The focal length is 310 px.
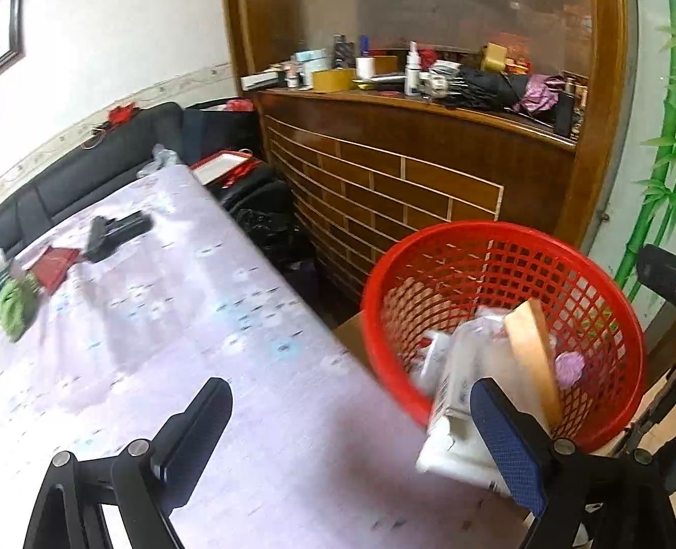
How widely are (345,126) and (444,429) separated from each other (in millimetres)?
667

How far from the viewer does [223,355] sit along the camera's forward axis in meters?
0.214

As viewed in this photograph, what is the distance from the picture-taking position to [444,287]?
275 mm

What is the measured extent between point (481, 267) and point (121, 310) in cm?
36.3

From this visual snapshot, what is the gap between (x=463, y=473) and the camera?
0.355 ft

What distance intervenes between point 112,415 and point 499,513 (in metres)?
0.274

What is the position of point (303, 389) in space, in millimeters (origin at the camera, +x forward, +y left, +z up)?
(190, 23, -73)

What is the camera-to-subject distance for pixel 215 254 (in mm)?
315

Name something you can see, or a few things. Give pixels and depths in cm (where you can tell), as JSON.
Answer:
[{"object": "wooden ledge", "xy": [405, 101], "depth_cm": 48.3}, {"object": "tape roll", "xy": [334, 79], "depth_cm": 61.0}, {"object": "folded black umbrella", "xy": [486, 89], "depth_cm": 38.0}, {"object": "red packet", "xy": [57, 266]}, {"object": "table", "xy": [232, 342], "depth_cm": 22.2}, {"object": "green crumpled cloth", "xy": [13, 304]}]

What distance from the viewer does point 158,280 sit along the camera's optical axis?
0.979ft

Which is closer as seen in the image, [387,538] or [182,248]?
[387,538]

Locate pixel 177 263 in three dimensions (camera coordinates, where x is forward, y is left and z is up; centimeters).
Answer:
(31.6, 17.9, 1.5)

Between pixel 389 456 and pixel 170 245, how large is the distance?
0.335 metres

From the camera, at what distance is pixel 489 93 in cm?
38.3

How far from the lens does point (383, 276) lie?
207mm

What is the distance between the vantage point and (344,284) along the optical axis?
3.358ft

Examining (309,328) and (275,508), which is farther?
(309,328)

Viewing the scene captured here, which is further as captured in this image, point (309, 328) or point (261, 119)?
point (261, 119)
